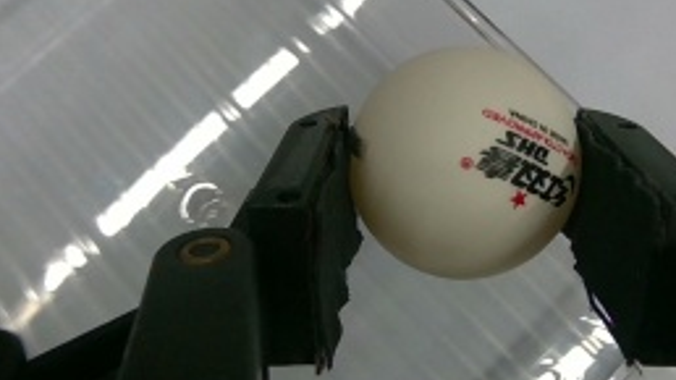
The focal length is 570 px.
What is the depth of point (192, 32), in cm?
19.3
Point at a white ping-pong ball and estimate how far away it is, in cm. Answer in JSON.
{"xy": [465, 158], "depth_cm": 8.6}
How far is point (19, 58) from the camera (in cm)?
19.1
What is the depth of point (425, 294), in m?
0.180
